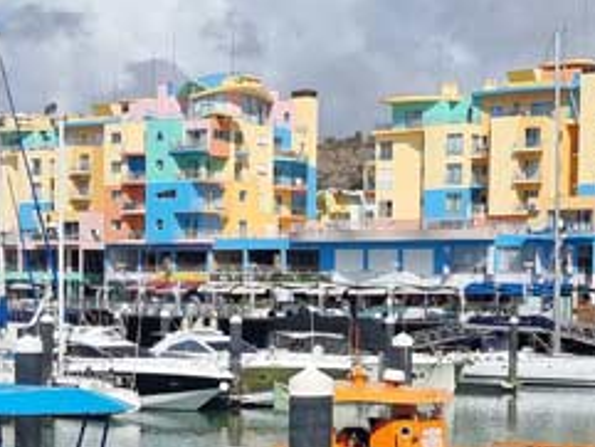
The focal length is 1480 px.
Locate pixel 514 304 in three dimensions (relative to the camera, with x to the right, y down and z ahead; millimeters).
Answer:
(11425, 4291, 77291)

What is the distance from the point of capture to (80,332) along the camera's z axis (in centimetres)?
6301

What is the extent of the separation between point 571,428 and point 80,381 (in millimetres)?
15834

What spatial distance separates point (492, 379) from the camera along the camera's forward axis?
204 ft

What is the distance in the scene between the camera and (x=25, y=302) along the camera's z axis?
263 ft

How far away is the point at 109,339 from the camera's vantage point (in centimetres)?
6123

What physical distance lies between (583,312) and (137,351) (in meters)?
27.2

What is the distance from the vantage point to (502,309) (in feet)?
256

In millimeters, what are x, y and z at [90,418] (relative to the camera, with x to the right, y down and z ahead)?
(-2932, 2786, 21488)

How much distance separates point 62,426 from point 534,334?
27366 millimetres

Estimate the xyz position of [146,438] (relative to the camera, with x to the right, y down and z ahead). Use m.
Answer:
(-4.50, 6.48, 45.21)

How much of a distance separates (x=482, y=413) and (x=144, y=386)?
1205 cm

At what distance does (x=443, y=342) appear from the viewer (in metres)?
67.7

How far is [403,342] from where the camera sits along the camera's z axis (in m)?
42.4

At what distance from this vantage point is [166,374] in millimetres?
51070

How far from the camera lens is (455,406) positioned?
55210mm
